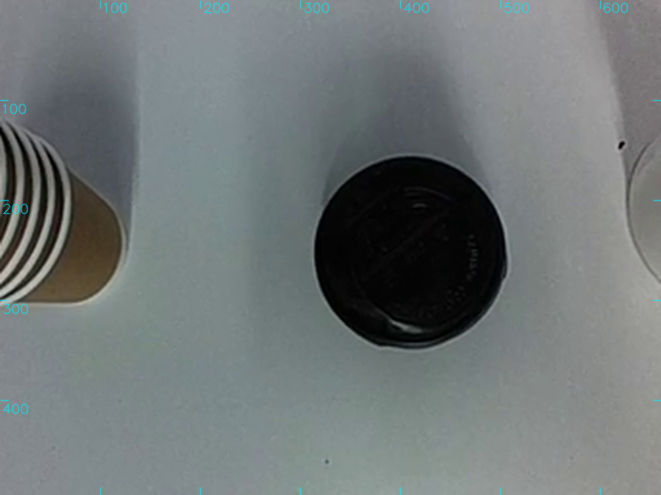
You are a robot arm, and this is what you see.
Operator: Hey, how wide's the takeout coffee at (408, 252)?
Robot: 0.087 m.
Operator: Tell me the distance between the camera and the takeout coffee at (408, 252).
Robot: 0.293 m.
